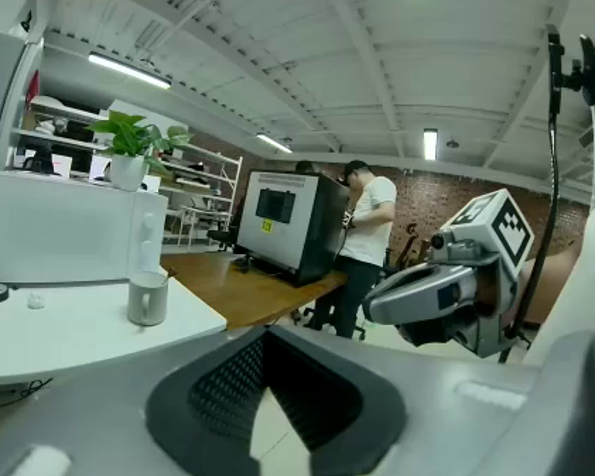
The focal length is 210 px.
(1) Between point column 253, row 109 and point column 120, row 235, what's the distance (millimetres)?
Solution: 4198
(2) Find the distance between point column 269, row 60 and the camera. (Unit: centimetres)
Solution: 227.6
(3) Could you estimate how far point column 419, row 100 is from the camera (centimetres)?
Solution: 260.8
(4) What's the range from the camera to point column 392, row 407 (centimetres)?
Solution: 5.1
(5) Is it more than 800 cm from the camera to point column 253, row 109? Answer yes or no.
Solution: no
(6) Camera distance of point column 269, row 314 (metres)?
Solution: 0.640
